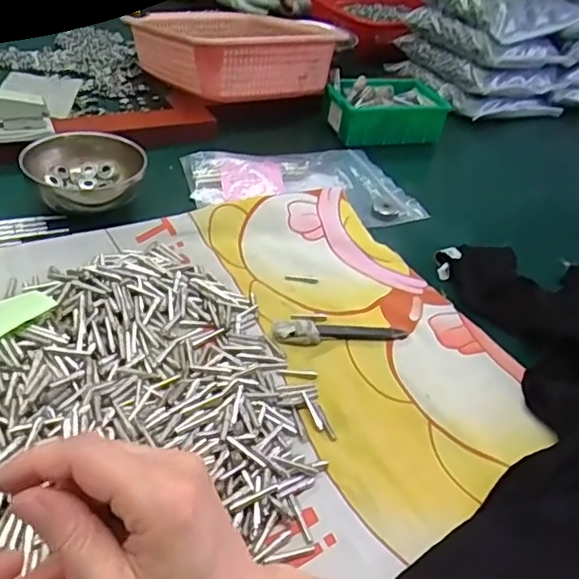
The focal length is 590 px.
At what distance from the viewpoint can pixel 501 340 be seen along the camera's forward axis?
18.59 inches

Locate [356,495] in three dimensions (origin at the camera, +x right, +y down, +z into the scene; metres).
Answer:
(0.040, 0.123, 0.352)

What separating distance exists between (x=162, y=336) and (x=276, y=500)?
156mm

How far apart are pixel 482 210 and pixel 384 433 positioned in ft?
1.89

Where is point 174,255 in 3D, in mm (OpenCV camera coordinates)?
(-100, -30, 512)

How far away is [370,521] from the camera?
0.34 metres

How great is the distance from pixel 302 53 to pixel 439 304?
35.3 centimetres

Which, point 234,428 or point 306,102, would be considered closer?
point 234,428

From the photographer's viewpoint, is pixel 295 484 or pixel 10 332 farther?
pixel 10 332

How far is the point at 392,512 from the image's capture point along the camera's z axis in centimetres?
34.5

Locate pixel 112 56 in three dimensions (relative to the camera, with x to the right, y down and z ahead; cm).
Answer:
(-25.2, -33.2, 83.7)

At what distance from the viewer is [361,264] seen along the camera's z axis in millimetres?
538

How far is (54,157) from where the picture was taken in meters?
0.55

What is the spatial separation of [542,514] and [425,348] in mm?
151

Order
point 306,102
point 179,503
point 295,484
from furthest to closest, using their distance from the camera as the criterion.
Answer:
point 306,102 > point 295,484 > point 179,503

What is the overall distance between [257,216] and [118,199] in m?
0.13

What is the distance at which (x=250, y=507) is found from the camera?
0.33 meters

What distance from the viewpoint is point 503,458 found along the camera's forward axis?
1.225ft

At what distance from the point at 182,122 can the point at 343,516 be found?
0.49 metres

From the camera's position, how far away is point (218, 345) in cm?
43.2

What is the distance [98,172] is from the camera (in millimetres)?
575

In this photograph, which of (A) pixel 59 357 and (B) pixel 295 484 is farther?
(A) pixel 59 357

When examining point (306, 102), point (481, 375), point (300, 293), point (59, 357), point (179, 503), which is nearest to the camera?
point (179, 503)
